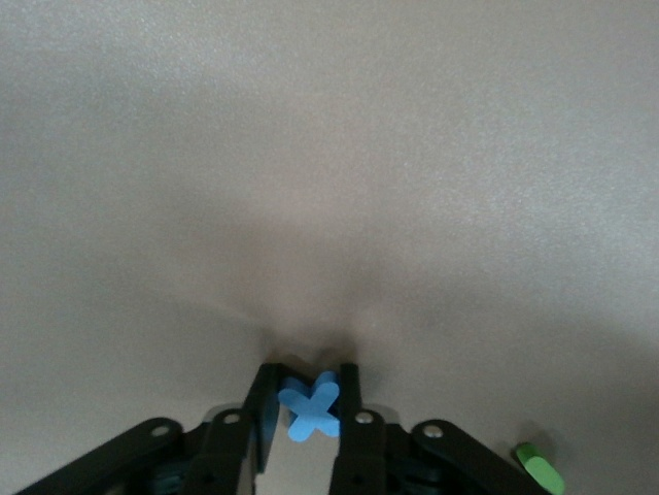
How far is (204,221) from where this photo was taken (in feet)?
0.459

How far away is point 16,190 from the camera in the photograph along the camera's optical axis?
0.136m

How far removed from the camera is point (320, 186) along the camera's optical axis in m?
0.138

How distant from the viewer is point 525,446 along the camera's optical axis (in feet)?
0.535

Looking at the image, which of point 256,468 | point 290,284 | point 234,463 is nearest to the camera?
point 234,463

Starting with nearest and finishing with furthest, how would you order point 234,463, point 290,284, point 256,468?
point 234,463 → point 256,468 → point 290,284

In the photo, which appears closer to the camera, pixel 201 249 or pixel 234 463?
pixel 234 463

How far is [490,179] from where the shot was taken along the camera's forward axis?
138 mm

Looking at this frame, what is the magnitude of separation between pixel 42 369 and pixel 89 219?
0.063 meters

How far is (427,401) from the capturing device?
15.8 centimetres

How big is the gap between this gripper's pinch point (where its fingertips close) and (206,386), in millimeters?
41

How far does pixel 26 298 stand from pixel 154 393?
0.058m

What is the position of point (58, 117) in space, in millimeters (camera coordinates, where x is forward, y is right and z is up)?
(131, -91, 45)

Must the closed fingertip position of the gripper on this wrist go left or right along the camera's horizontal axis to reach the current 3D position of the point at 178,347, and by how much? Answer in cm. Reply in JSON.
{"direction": "left", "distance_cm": 4.8}

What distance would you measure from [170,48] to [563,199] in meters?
0.142

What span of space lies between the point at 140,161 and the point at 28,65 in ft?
0.145

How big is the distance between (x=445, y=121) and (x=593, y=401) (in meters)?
0.127

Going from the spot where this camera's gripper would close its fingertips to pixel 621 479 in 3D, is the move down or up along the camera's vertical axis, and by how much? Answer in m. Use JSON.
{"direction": "down", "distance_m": 0.034}

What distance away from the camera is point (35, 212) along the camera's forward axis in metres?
0.138

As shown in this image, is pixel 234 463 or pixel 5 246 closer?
pixel 234 463

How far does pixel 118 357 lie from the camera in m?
0.151

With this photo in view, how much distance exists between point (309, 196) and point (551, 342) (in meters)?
0.108

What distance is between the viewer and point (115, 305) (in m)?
0.146

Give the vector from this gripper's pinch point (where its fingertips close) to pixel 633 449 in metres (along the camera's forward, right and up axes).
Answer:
(0.001, 0.136, -0.020)

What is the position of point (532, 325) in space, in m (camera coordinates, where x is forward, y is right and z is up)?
(0.151, 0.076, -0.028)

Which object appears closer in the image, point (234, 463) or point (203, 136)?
point (234, 463)

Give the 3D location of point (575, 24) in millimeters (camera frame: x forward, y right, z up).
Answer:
(128, 78, 73)
